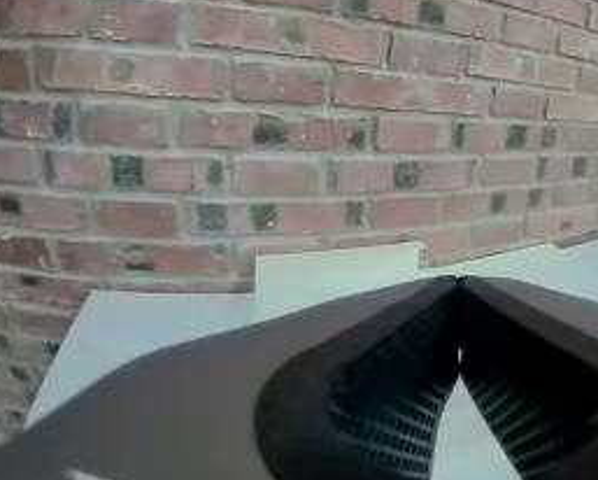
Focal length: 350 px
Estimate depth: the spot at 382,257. 54.6 cm or so.
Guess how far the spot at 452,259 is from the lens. It's about 57.7 cm away.
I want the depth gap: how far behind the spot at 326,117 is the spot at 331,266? Something like 9.3 cm.
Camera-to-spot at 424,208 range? Estimated at 52.2 cm.
